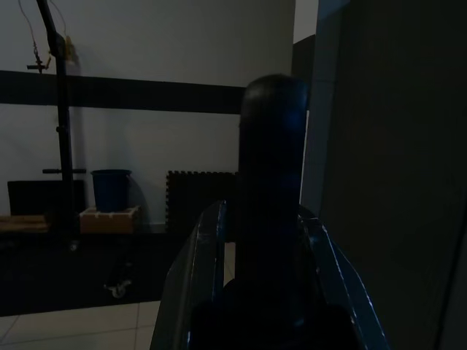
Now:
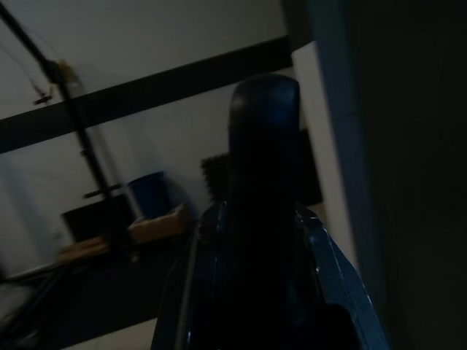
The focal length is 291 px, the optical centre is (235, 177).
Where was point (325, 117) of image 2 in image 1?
hidden
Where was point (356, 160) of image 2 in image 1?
[313, 205]
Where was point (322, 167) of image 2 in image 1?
hidden
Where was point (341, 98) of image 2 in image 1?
[315, 155]
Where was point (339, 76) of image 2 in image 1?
[318, 138]
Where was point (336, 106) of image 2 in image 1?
[309, 159]
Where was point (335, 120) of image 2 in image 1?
[306, 170]
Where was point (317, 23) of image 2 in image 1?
[313, 96]
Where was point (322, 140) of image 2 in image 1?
hidden
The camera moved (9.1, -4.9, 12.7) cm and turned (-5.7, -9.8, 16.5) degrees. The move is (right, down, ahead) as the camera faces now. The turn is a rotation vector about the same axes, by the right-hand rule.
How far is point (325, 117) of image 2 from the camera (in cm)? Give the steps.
Match in image 1: hidden, so can't triangulate
Depth by eye ≈ 68.4 cm
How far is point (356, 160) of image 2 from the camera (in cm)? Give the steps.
Match in image 1: (313, 205)
Lens distortion: small
Corrected for the turn = (313, 205) rotated by (5.7, 9.8, -16.5) degrees = (370, 145)
Disparity in y = 145 - 160 = -15 px
Pixels from centre = 145 - 177 = -32 px
Depth = (focal length · move down - pixels from centre · move ahead) / disparity = (291 · (-4.9) - (-32) · 12.7) / (-15) = (-1425.9 - (-406.4)) / (-15) = -1019.5 / (-15) = 68.0 cm
